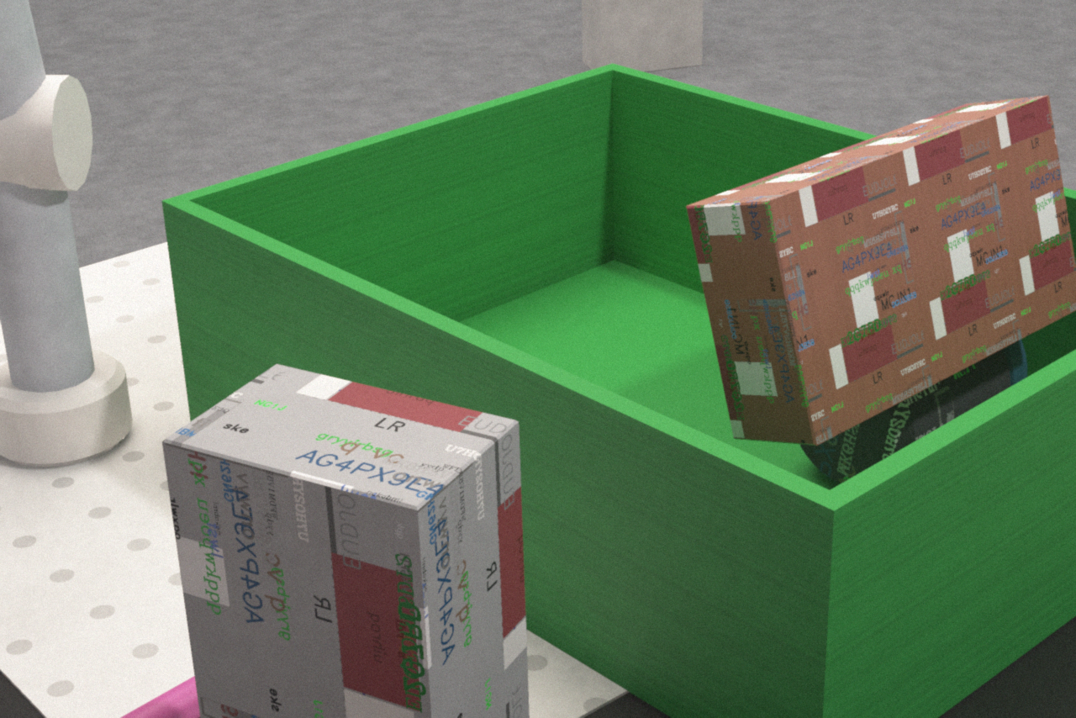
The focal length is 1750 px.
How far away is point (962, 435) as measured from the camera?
0.598m

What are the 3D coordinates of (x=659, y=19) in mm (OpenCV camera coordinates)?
(297, -830, 4273)

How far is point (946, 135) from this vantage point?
71.3 centimetres

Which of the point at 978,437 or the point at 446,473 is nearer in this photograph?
the point at 446,473

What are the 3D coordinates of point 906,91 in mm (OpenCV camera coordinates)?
(873, -634, 4134)

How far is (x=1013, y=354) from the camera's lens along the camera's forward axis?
0.804 metres

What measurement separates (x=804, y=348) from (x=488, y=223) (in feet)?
1.099

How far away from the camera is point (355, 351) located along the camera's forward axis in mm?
738

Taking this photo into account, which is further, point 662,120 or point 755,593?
point 662,120

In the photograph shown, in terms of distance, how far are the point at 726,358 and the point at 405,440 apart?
19.9 cm

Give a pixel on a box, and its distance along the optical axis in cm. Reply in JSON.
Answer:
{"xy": [883, 267], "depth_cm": 68.9}

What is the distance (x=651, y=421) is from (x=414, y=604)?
0.140 m

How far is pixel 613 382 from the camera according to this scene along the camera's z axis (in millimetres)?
898

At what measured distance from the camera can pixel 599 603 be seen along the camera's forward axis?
0.666 meters

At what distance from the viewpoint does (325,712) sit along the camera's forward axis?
0.544 metres

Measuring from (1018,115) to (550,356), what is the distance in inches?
11.35

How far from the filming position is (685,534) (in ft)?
2.015

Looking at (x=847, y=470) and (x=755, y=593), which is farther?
(x=847, y=470)
